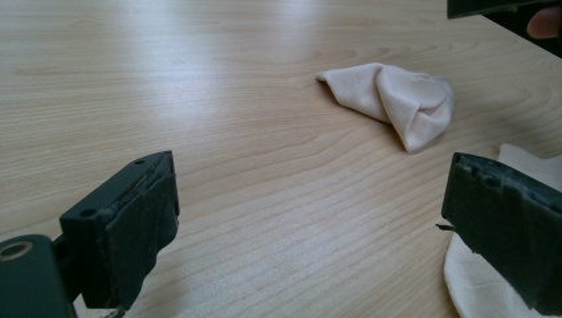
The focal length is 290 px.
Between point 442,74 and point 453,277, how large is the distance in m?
0.236

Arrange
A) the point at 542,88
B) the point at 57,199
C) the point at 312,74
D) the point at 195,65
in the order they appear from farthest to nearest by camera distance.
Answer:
1. the point at 542,88
2. the point at 312,74
3. the point at 195,65
4. the point at 57,199

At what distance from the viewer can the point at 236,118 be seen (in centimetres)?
17.3

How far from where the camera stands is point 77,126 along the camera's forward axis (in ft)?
0.460

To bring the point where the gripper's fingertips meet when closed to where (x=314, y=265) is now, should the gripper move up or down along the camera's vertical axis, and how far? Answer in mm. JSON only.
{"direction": "down", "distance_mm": 39}

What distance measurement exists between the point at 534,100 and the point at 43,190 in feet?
1.397

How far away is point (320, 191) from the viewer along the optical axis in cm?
14.9

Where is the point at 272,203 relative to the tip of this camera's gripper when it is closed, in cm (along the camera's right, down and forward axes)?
(-1.4, 1.5, 2.5)

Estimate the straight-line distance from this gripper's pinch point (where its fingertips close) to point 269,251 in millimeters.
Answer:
36

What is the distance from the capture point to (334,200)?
14.8cm

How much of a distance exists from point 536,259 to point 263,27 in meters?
0.267

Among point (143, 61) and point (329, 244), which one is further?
point (143, 61)

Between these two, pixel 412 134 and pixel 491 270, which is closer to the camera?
pixel 491 270

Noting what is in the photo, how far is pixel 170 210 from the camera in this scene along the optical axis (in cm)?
8.7

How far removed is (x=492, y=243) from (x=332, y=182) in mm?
87

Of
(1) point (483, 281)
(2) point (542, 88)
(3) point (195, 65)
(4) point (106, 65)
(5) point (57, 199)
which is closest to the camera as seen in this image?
(5) point (57, 199)

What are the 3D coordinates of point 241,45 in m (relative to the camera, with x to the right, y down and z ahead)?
(-0.031, -0.093, 0.237)

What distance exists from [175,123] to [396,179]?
0.431ft

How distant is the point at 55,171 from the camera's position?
121 millimetres

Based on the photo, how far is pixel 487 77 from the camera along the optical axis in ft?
1.053

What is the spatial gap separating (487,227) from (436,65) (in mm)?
290

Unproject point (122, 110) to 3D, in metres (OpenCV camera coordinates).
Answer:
(-0.085, -0.026, 0.155)

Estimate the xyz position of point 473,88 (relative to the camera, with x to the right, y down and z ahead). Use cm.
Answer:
(20.0, -7.3, 29.3)

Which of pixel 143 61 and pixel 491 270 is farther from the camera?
pixel 143 61

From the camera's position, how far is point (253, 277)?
0.365 ft

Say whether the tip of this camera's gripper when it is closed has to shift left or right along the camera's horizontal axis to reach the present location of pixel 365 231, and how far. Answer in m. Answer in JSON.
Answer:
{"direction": "right", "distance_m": 0.031}

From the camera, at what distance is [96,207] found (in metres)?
0.060
